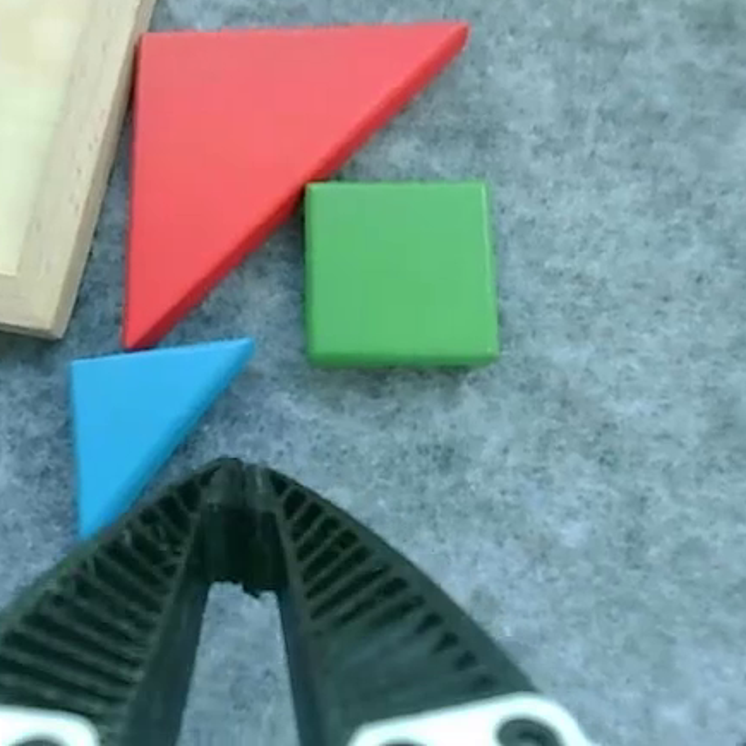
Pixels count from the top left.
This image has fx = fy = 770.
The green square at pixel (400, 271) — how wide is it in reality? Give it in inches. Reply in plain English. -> My estimate is 1.4 in.
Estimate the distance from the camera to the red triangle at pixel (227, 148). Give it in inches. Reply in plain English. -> About 6.0 in from the camera.
